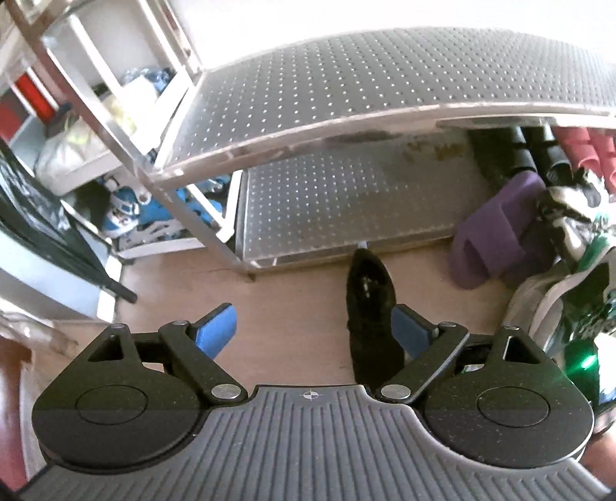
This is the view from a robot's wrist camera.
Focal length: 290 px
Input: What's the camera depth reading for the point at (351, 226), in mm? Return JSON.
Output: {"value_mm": 533}
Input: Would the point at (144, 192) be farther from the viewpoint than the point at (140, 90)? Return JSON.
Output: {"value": true}
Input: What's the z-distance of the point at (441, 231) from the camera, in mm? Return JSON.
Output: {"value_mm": 490}
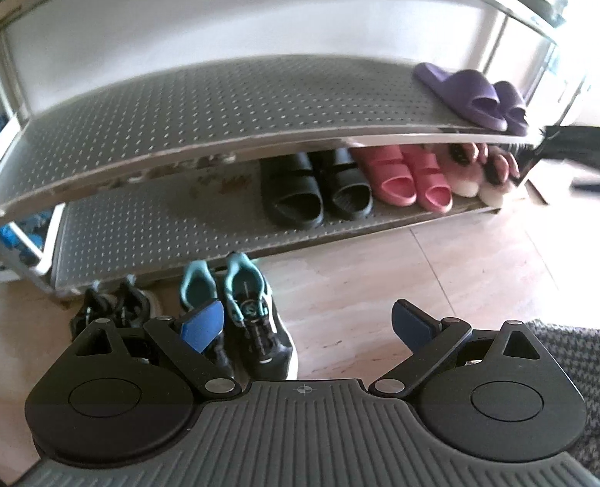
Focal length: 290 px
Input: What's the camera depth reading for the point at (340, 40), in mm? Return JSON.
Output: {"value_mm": 509}
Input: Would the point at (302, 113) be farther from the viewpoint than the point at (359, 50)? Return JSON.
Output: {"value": false}
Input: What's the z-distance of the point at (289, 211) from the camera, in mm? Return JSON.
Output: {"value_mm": 573}
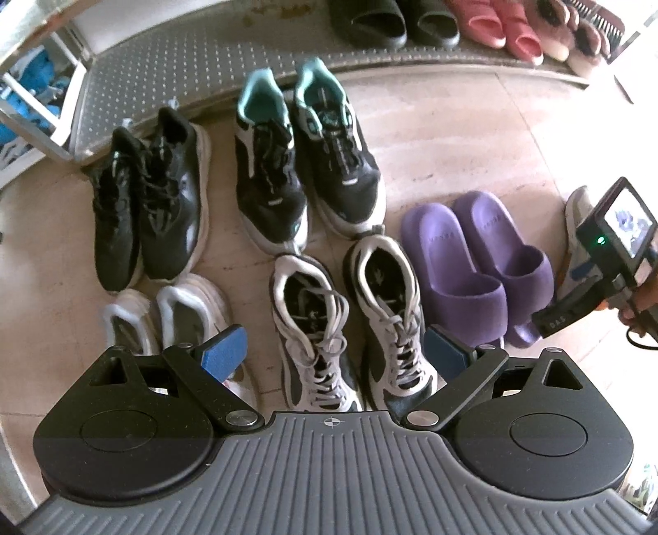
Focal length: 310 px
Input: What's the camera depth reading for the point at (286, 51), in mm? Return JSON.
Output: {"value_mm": 421}
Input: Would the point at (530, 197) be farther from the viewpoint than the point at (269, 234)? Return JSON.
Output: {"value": true}
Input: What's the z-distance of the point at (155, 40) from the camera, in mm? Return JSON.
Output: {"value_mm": 419}
